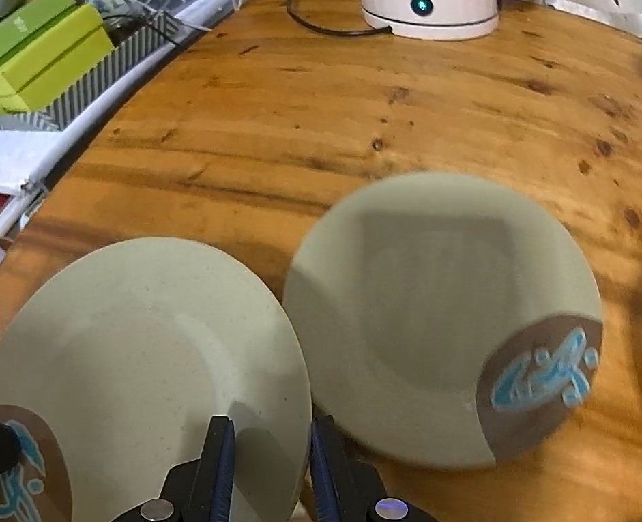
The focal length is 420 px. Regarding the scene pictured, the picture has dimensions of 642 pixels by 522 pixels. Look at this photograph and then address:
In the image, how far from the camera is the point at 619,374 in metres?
0.16

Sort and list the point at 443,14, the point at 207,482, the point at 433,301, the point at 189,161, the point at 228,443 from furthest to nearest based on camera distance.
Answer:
the point at 443,14 > the point at 189,161 > the point at 433,301 > the point at 228,443 > the point at 207,482

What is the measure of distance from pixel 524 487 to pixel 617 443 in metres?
0.05

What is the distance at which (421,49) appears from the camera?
343 mm

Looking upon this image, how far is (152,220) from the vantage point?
0.27m

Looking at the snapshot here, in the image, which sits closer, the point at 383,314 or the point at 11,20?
the point at 383,314

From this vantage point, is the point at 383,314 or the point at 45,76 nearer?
the point at 383,314

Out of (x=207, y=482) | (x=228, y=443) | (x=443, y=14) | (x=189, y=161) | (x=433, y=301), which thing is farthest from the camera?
(x=443, y=14)

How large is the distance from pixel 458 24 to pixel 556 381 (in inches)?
12.98

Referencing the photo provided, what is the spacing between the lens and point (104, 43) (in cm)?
44.0

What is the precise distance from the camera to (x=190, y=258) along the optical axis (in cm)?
15.0

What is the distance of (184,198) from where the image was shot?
10.79 inches

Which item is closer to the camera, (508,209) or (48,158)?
(508,209)

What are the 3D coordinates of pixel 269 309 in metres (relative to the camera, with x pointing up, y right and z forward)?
(-0.016, -0.017, 0.135)

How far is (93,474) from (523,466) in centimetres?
17.3

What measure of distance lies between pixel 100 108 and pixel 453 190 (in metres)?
0.41

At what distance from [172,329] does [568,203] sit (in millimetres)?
227

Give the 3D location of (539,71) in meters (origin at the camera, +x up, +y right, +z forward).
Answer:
(0.169, 0.193, 0.305)

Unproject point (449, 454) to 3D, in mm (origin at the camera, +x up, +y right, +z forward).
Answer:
(-70, 50, 141)

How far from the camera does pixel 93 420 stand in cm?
13.2

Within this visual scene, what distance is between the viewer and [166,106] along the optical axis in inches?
14.09

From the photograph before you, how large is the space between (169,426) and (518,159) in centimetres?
24.9

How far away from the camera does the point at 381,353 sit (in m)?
0.18
